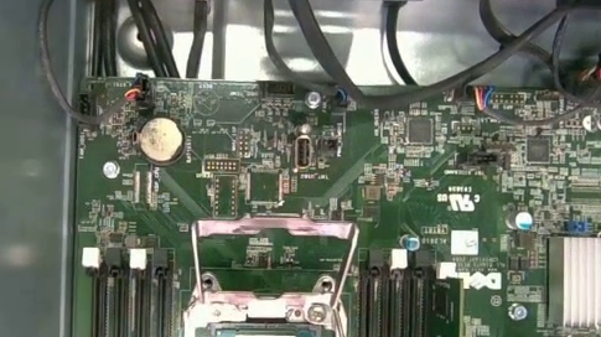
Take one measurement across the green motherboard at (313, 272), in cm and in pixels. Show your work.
Actual size ≈ 22.9 cm
Edge pixels: (74, 272), (549, 272)
Apparent size = 549 − 74 = 475 px
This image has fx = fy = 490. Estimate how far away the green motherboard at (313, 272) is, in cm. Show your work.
Distance = focal length × actual size ÷ apparent size = 490 × 22.9 ÷ 475 = 23.6 cm
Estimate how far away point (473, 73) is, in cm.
22.8
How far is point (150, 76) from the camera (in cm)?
25.2
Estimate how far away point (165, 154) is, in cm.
22.9
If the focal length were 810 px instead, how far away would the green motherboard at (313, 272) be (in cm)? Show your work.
Distance = focal length × actual size ÷ apparent size = 810 × 22.9 ÷ 475 = 39.1 cm
